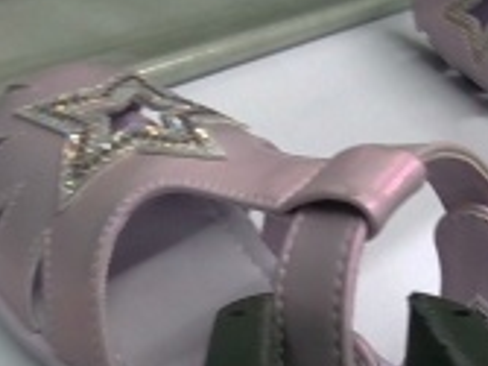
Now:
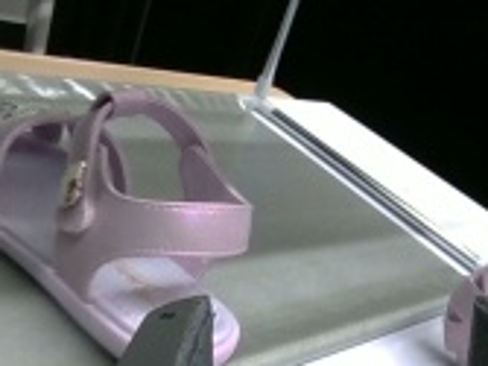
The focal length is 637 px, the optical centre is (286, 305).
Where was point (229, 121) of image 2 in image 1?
out of view
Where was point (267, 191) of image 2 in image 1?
out of view
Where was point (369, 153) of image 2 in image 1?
out of view
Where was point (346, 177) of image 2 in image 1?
out of view
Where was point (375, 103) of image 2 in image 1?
out of view
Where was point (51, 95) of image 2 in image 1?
out of view
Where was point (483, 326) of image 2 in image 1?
on the gripper
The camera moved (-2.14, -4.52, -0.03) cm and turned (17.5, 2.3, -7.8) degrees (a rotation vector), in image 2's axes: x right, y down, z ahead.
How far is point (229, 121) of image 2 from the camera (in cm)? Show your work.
Same point in image 1: out of view, so can't triangulate
Depth by eye ≈ 47.5 cm
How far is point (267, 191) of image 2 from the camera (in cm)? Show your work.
Same point in image 1: out of view, so can't triangulate
Depth by eye ≈ 39.8 cm
